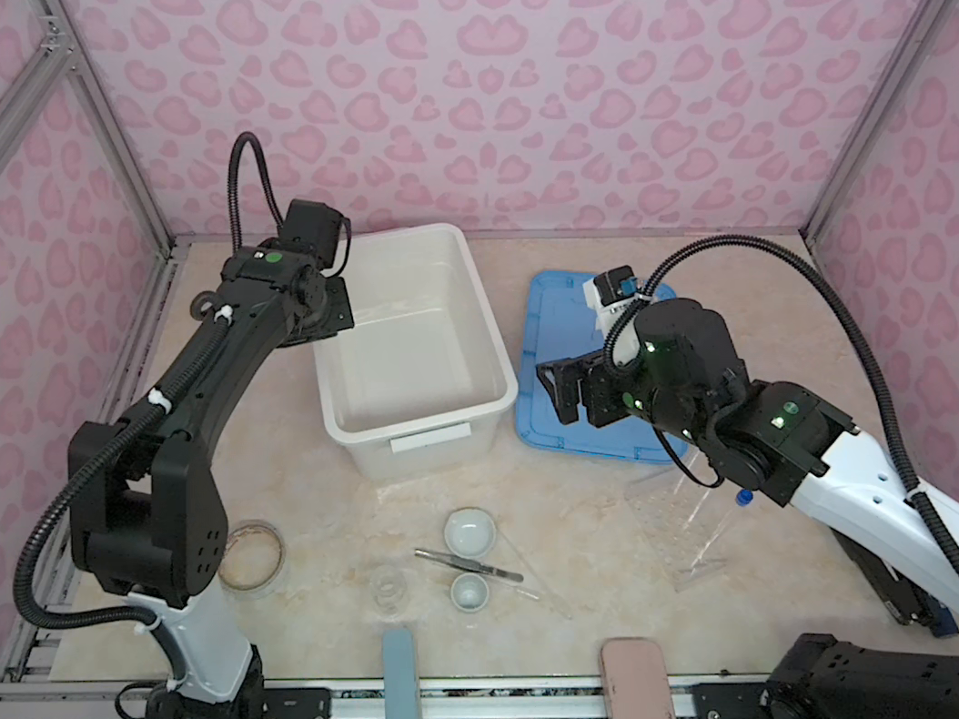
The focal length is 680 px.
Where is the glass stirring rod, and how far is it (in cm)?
(513, 545), 88.0 cm
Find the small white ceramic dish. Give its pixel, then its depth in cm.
(469, 592), 83.2 cm
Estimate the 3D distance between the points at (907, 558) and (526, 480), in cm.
52.5
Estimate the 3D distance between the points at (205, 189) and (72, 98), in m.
0.251
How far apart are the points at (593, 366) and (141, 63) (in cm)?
80.3
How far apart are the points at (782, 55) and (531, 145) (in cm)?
39.0
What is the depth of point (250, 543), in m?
0.883
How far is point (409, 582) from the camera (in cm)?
85.1
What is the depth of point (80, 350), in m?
1.024
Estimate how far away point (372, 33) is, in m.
0.980
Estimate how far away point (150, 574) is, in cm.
48.1
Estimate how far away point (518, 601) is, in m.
0.835
